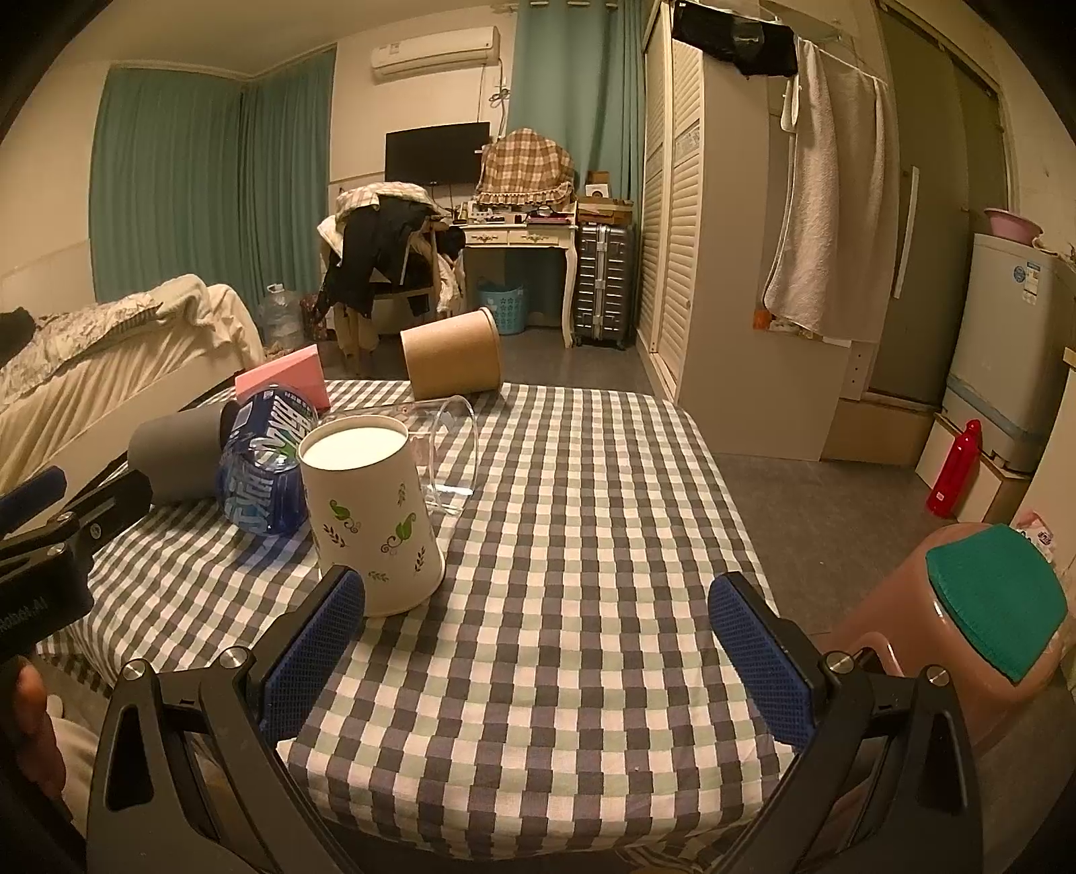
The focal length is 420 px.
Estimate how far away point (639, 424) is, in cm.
37.0
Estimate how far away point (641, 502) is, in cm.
27.2
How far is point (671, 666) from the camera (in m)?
0.164
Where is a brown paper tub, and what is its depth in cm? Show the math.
Position in the image: (454, 356)
Endpoints: (407, 366), (500, 346)
Apparent size = √((500 - 407)² + (366 - 346)²) = 95 px
True size ≈ 8.7 cm
Depth = focal length · true size / apparent size = 420 · 8.7 / 95 = 38.5 cm
